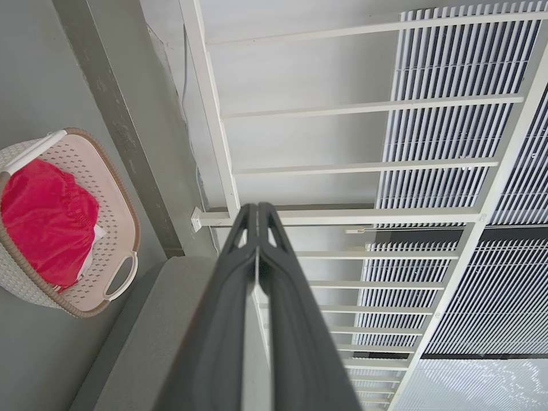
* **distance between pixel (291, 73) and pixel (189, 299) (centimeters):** 74.1
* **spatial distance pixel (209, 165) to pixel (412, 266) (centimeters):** 92.1
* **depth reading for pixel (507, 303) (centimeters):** 124.6
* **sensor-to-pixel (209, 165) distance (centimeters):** 113.1
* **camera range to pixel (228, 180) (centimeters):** 91.8
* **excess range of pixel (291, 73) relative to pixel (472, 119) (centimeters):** 11.7
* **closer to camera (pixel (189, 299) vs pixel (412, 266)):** pixel (189, 299)
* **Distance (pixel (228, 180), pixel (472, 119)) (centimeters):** 71.5
